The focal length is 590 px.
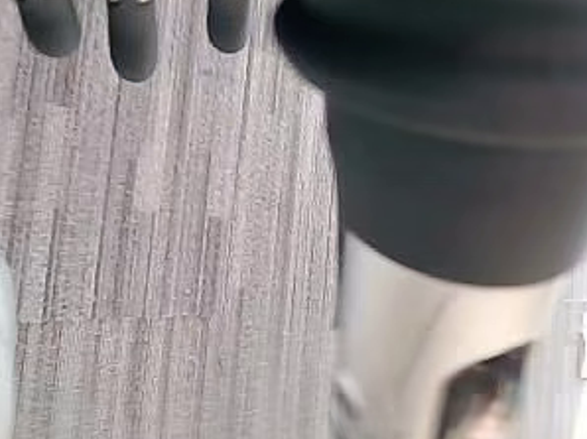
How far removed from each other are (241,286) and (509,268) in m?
0.722

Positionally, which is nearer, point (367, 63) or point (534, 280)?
point (367, 63)

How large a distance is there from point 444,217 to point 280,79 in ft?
2.535

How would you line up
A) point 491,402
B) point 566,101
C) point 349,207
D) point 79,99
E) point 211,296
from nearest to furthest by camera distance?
point 566,101 → point 349,207 → point 491,402 → point 79,99 → point 211,296

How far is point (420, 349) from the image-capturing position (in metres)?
0.096

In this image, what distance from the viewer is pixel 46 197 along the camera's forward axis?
588mm

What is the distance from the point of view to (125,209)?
2.170 feet

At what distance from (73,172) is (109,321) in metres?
0.173

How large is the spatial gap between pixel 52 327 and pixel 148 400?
160 mm

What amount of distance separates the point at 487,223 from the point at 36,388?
0.620 metres

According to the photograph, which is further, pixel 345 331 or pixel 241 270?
pixel 241 270

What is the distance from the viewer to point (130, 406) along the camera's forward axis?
0.686 metres

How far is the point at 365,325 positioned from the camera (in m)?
0.097

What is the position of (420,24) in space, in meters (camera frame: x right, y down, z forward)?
(0.013, -0.020, 0.062)

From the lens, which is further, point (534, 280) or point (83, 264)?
point (83, 264)

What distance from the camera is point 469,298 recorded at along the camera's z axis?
87 millimetres

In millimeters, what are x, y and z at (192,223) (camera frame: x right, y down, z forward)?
(-127, 4, 731)

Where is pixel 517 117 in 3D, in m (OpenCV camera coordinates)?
(0.023, -0.011, 0.064)

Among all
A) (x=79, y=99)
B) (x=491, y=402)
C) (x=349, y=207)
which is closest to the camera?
(x=349, y=207)

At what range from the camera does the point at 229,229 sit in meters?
0.774

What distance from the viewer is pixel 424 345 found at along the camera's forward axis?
9.5cm

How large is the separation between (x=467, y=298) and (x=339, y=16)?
0.043m

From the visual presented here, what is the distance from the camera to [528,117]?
6.4 centimetres
